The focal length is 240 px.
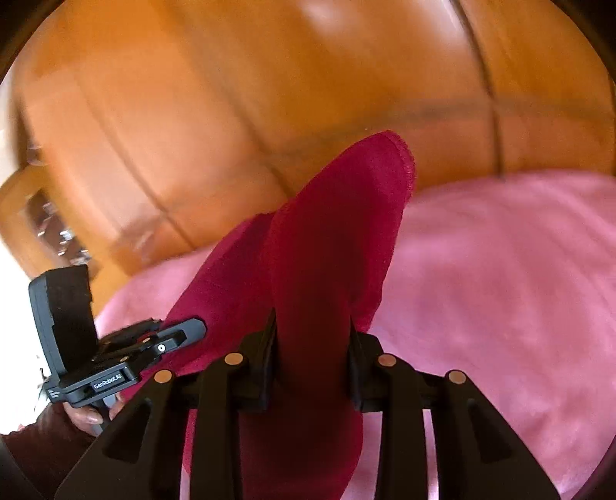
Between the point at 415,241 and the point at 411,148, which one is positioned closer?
the point at 415,241

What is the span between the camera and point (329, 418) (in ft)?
0.238

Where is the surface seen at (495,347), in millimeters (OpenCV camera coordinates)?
(146, 72, 130)

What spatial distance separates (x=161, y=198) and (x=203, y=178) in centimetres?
16.9

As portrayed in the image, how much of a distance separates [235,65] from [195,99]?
10.4 cm

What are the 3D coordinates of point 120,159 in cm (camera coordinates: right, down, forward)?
(-48.6, -25.1, 42.9)

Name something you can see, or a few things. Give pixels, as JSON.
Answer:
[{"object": "small wooden cabinet", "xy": [50, 227]}]

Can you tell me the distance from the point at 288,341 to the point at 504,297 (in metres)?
0.190

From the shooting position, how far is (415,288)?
0.679 ft

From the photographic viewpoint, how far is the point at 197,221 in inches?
21.50

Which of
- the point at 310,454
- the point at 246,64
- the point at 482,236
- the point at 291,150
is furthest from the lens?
the point at 291,150

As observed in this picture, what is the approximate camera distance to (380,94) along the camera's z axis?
0.259 meters

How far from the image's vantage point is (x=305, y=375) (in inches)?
3.12

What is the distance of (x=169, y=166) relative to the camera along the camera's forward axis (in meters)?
0.435

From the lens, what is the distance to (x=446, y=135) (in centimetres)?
26.7

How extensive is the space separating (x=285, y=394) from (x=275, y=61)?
0.380 metres

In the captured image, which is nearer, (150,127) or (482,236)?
(482,236)

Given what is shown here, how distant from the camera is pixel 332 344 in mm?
84
